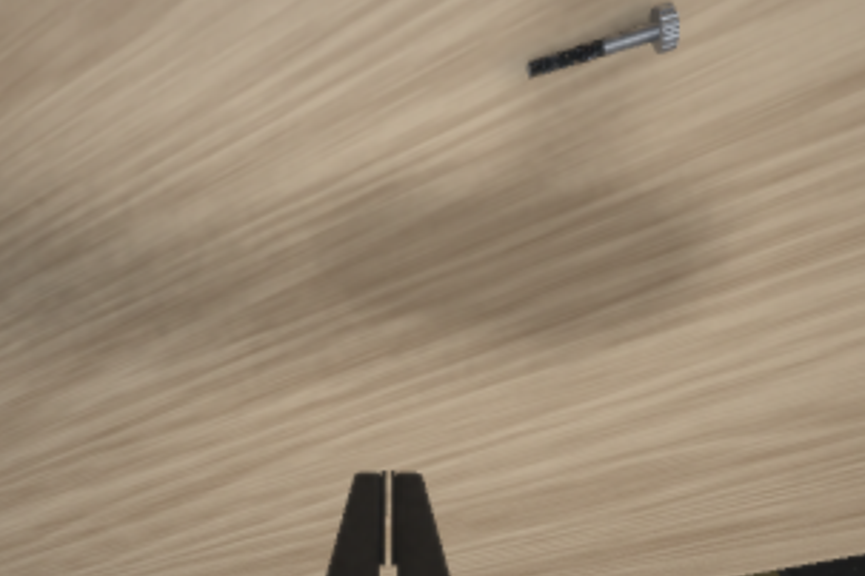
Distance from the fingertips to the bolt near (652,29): 134 millimetres.
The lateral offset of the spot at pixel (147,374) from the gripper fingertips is 105 millimetres left.
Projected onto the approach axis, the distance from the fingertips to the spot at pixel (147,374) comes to 103 millimetres.
